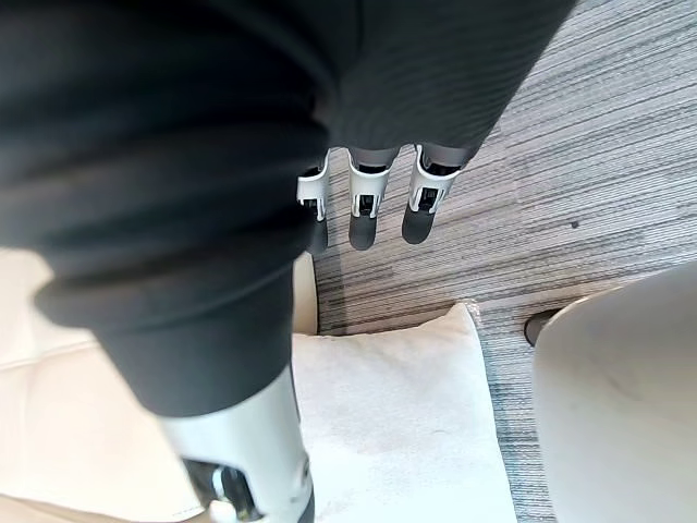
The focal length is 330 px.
Question: ok so point (208, 138) and point (476, 424), which one is further away from the camera in this shot
Answer in a sentence.
Answer: Point (476, 424) lies farther out.

Question: Is point (376, 489) less than 16 centimeters out from the lens? Answer yes or no.
Answer: No

Question: closer one? point (648, 113) / point (317, 112)
Answer in a sentence.
Answer: It looks like point (317, 112) is nearer.

Question: Find the distance between point (135, 155) and the camera. (Unit: cm) Tell me briefly.
Answer: Close to 4.4 centimeters.

Question: Depth reading at point (29, 223)? (Unit: cm) Tell me briefly.
Answer: Around 4.6 centimeters.

